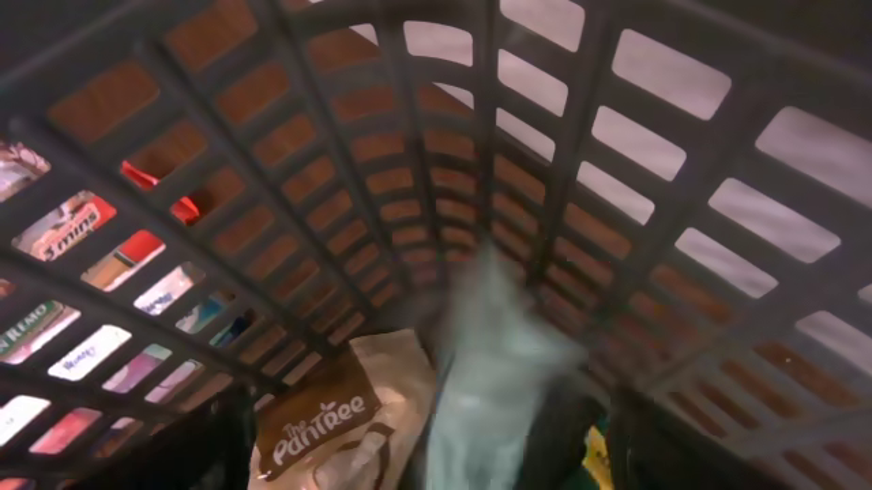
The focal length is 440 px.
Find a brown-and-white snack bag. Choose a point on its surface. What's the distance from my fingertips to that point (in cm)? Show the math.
Where the fingertips would meet: pixel (431, 405), depth ~ 9.5 cm
Brown-and-white snack bag: pixel (341, 429), depth ~ 23.7 cm
Ahead = object depth - fingertip depth = 23.7 - 9.5 = 14.2 cm
Right of the fingertips ~ -4.9 cm
Down from the fingertips ~ 6.5 cm
Straight-line distance = sqrt(ahead**2 + right**2 + down**2) = sqrt(14.2**2 + (-4.9)**2 + 6.5**2) = 16.4 cm
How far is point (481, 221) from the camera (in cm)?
23.0
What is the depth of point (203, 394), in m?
0.21
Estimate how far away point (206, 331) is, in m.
0.19
